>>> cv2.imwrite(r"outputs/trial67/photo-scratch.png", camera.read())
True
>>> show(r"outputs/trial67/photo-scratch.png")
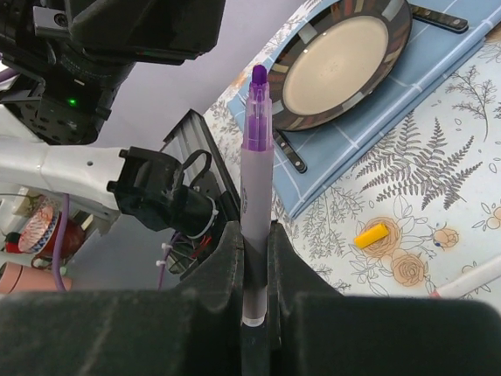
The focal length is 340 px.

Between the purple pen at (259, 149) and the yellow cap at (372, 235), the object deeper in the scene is the yellow cap.
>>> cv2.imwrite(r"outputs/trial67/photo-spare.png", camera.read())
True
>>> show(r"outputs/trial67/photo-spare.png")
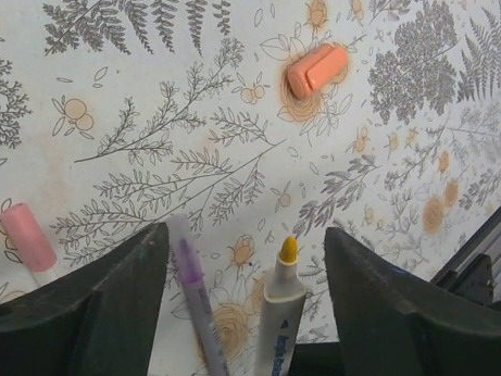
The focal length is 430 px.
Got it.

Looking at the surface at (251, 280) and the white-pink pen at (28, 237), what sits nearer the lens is the white-pink pen at (28, 237).
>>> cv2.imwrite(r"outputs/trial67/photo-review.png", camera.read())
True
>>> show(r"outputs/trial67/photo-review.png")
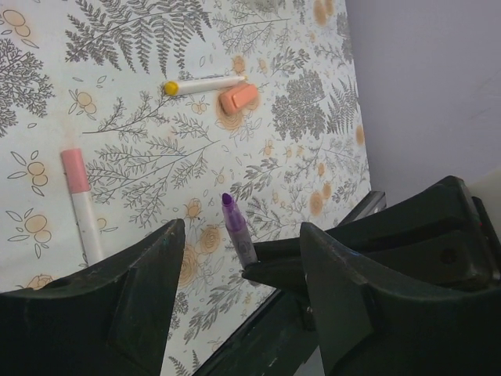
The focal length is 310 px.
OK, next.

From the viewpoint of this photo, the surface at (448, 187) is 16.0 centimetres away.
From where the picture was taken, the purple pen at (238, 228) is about 16.0 centimetres away.
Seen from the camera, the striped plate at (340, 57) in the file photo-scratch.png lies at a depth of 45.2 centimetres.
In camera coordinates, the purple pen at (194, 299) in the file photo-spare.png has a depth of 25.3 centimetres.
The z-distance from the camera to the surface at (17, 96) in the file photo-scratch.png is 27.3 centimetres.
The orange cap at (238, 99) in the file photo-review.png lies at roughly 32.3 centimetres from the camera.
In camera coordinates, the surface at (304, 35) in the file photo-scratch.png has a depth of 51.4 centimetres.
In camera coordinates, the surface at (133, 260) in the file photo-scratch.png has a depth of 62.5 centimetres.
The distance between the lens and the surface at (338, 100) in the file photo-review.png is 53.6 centimetres.
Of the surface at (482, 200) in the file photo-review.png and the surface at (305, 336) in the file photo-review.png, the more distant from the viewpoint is the surface at (305, 336) in the file photo-review.png.
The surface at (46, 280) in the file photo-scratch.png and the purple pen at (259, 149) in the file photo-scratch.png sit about 76.5 centimetres from each other.
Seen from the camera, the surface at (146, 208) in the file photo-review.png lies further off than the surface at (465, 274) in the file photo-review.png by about 12.9 centimetres.
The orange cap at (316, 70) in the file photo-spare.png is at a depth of 27.8 centimetres.
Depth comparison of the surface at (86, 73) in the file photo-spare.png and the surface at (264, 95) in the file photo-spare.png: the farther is the surface at (264, 95) in the file photo-spare.png.
